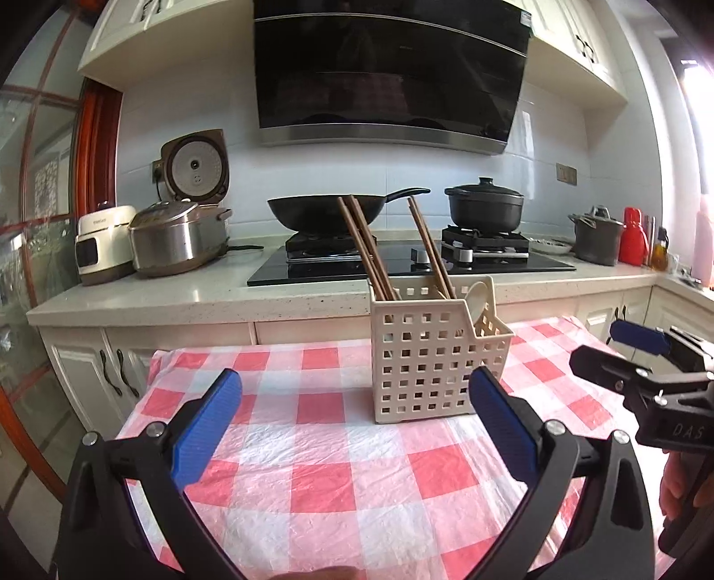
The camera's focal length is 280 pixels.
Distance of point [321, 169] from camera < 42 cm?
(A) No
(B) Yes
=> (A) No
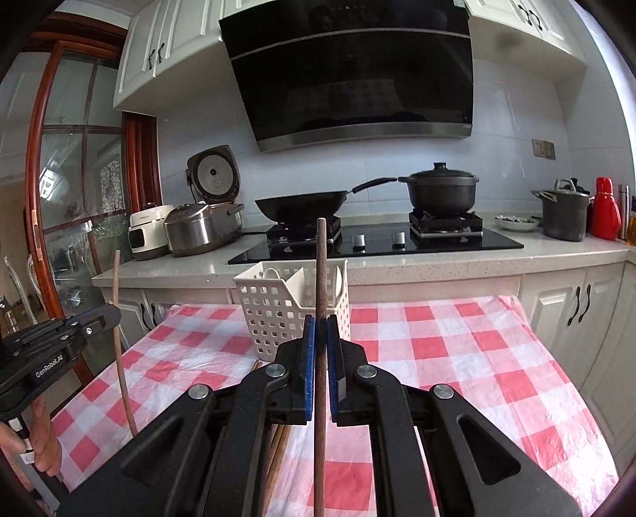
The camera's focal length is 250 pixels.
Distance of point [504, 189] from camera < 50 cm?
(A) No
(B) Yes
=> (A) No
